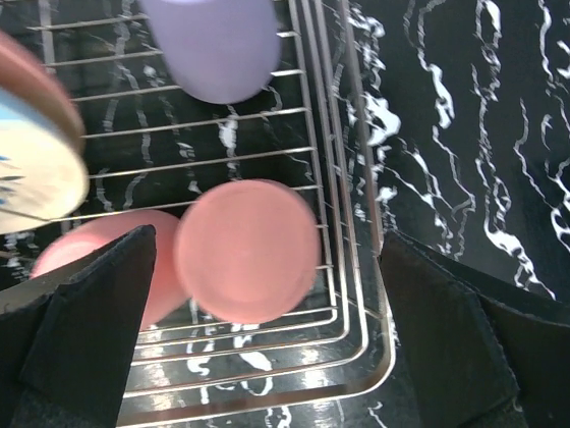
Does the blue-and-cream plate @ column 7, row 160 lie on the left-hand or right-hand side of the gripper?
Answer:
Left.
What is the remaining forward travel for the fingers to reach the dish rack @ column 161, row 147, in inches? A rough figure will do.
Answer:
6 inches.
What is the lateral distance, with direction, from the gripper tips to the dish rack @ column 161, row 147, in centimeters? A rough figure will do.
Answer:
9 centimeters to the left.
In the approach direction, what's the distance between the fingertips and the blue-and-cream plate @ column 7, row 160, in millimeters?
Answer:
79 millimeters.
